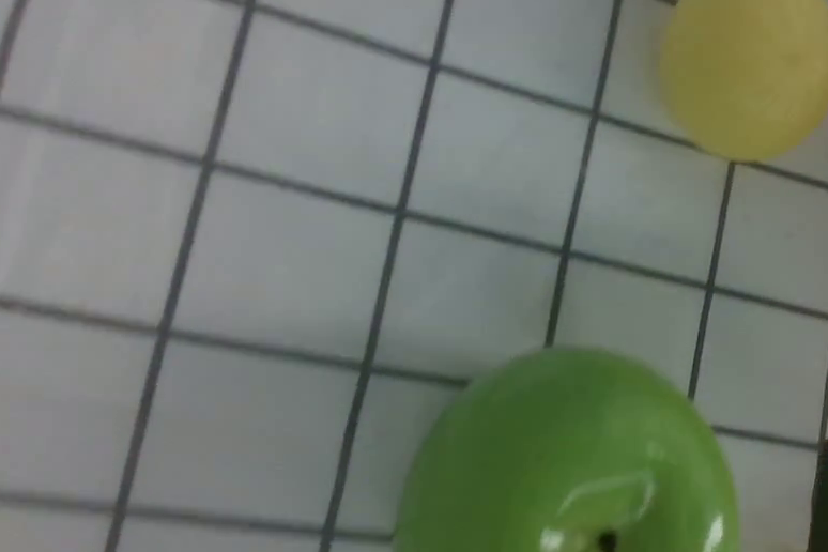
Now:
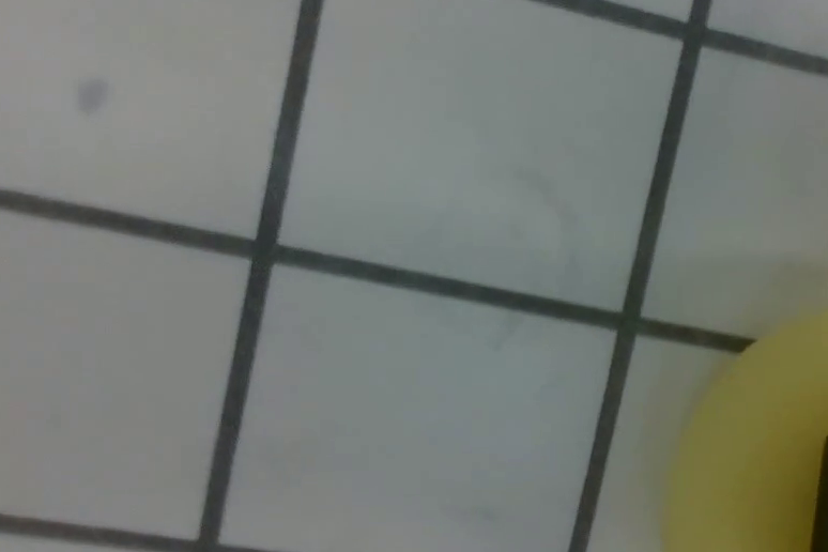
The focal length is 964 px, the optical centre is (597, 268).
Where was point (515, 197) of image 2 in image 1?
out of view
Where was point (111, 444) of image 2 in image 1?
[382, 38]
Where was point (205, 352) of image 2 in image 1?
[426, 0]
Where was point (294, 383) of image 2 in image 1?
[465, 20]
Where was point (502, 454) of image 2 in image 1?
[560, 68]
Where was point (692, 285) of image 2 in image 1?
out of view
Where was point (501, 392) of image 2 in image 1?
[558, 37]
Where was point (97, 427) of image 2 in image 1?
[376, 29]
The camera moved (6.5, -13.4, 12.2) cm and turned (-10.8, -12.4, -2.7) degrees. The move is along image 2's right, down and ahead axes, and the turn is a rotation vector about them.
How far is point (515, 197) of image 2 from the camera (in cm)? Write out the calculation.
Match in image 1: out of view, so can't triangulate
Depth by eye ≈ 13.2 cm
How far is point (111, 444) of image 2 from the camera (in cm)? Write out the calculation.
Match in image 1: (382, 38)
Lens distortion: small
With the camera's turn undone = (382, 38) rotated by (10.8, 12.4, 2.7) degrees = (603, -164)
Shift in y = -164 - 444 = -608 px
Pixels from centre = -164 - 268 = -432 px
Depth = (focal length * move down - pixels from centre * move ahead) / shift = (964 * (-13.4) - (-432) * 12.2) / (-608) = (-12917.6 - (-5270.4)) / (-608) = -7647.2 / (-608) = 12.6 cm
